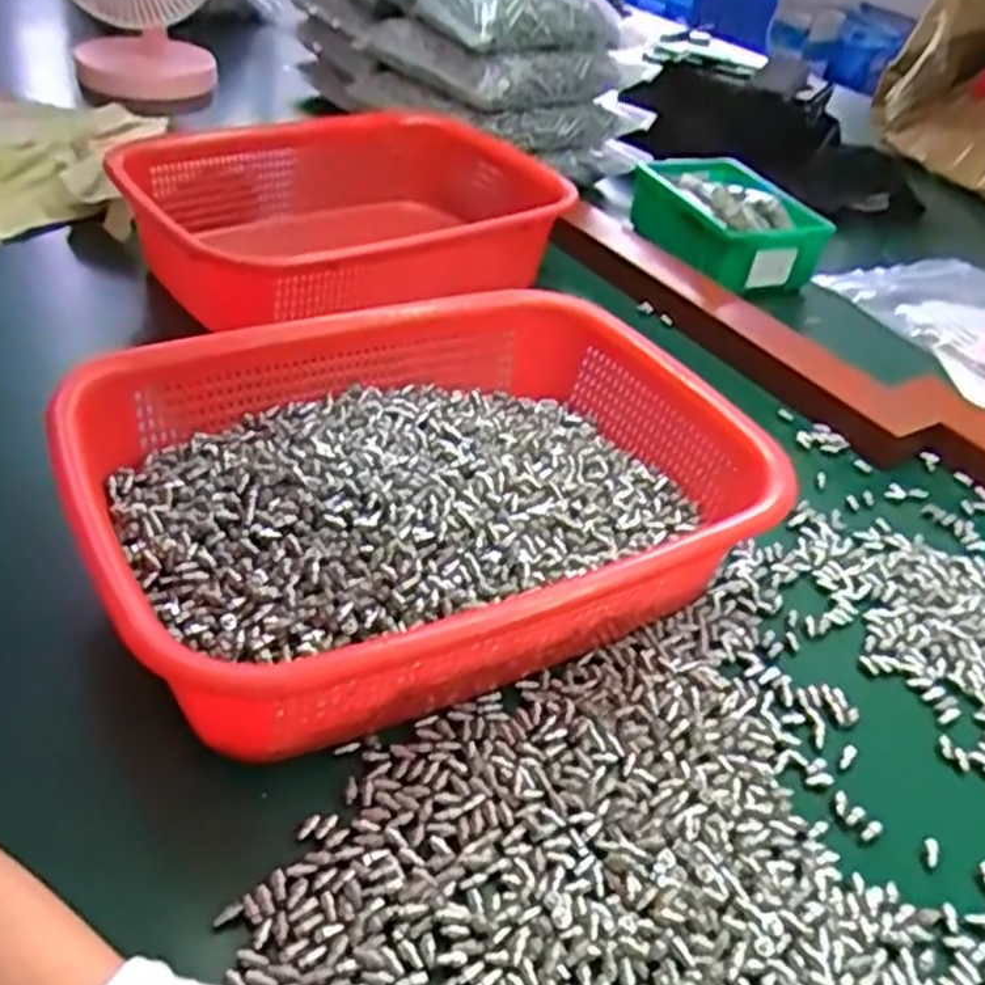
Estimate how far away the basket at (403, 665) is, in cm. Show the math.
Opposite edges: (110, 619), (743, 411)
Real size ≈ 29.6 cm
Size in the image = sqrt((743 - 110)^2 + (619 - 411)^2) = 666 px
Focal length ≈ 900 px
Distance from the camera = focal length * real size / size in the image = 900 * 29.6 / 666 = 40.0 cm
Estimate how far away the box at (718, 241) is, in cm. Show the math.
Opposite edges: (638, 166), (813, 275)
Real size ≈ 16.7 cm
Size in the image = sqrt((813 - 638)^2 + (275 - 166)^2) = 206 px
Distance from the camera = focal length * real size / size in the image = 900 * 16.7 / 206 = 73.0 cm
